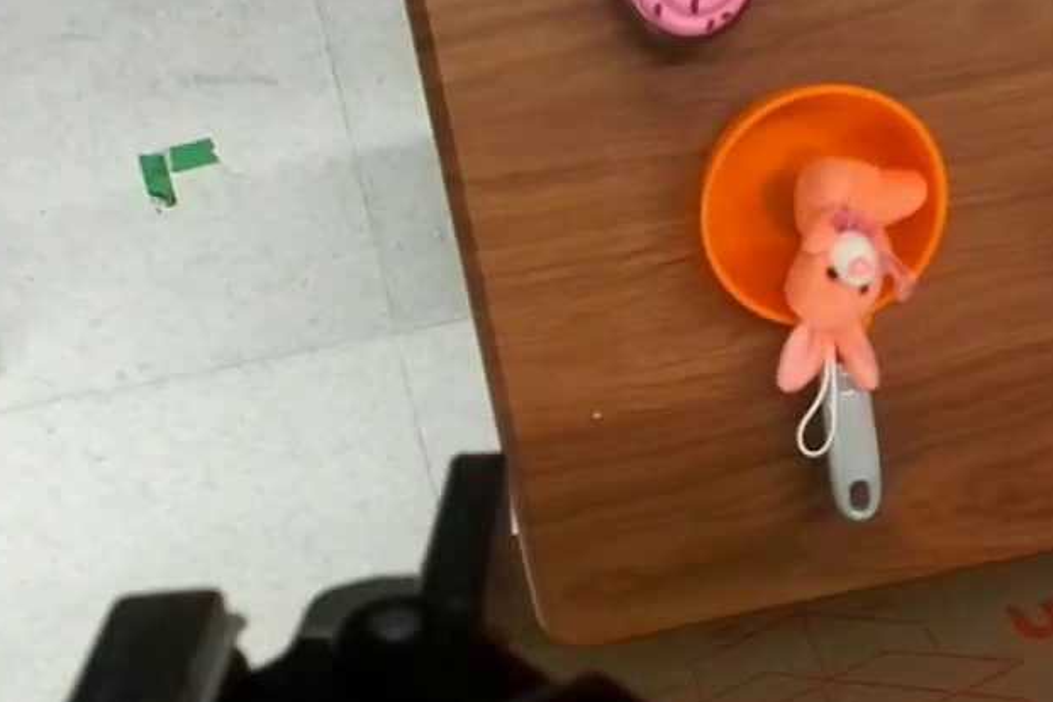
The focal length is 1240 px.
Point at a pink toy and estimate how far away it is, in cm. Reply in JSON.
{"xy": [860, 195], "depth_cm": 43.6}
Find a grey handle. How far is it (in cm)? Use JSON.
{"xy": [853, 455], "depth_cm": 46.7}
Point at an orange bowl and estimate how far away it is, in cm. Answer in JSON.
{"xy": [830, 119], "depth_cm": 45.0}
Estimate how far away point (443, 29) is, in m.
0.44
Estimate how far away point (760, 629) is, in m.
0.51
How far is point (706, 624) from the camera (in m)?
0.52
